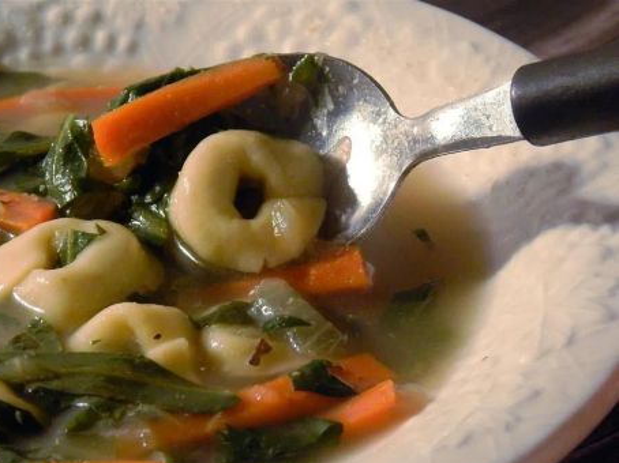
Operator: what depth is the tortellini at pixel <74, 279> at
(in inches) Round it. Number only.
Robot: 11
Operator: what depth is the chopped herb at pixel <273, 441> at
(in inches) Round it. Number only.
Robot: 10
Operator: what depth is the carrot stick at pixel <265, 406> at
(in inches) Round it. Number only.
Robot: 10
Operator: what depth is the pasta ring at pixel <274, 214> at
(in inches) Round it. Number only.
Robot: 11
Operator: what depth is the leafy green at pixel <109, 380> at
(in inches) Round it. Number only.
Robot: 10
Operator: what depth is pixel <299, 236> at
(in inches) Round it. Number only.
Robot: 11
